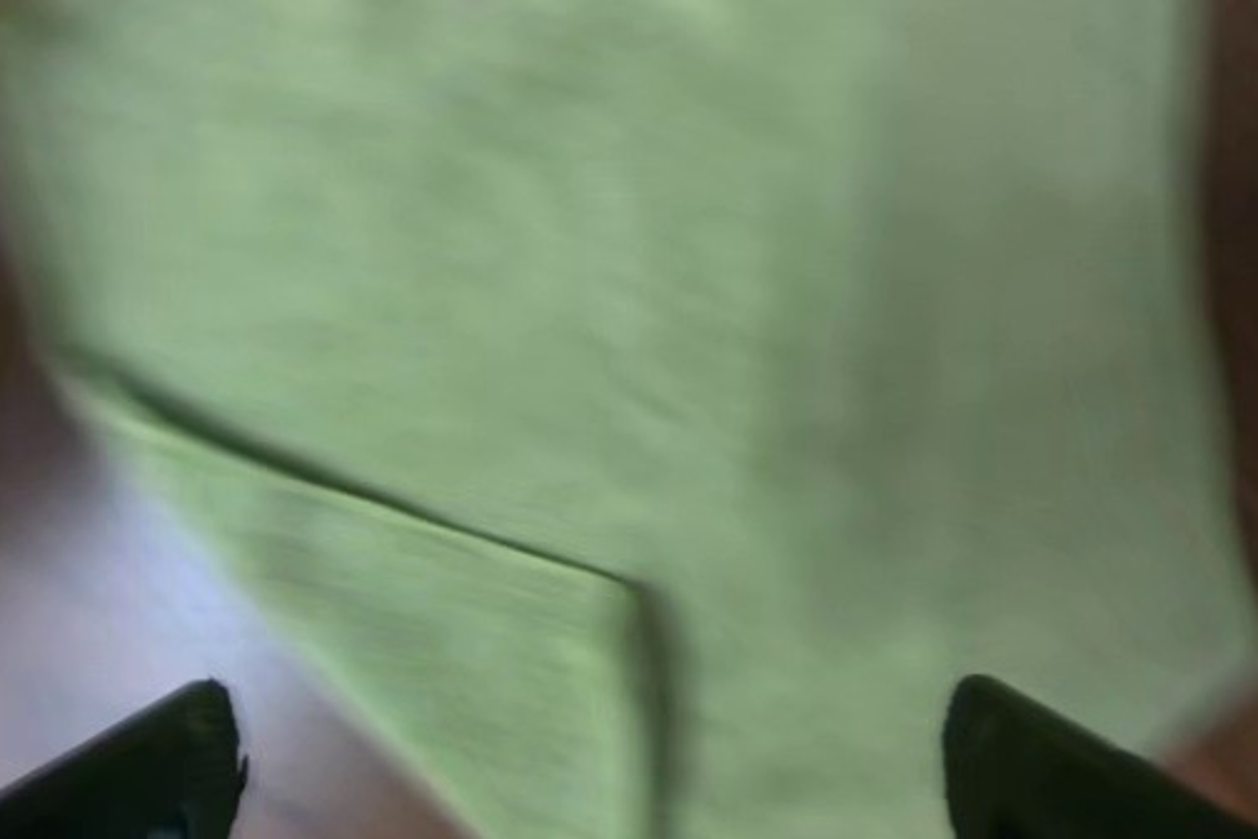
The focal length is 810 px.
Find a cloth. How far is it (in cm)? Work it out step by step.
Pixel: (695, 278)
Opposite edges: (118, 449), (1221, 449)
Size in the image = 1221 - 118 = 1103 px
Actual size ≈ 31.1 cm
Depth = focal length * actual size / size in the image = 810 * 31.1 / 1103 = 22.8 cm
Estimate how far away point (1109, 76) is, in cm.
20.8
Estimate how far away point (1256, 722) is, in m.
0.23
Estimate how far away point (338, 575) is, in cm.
23.8
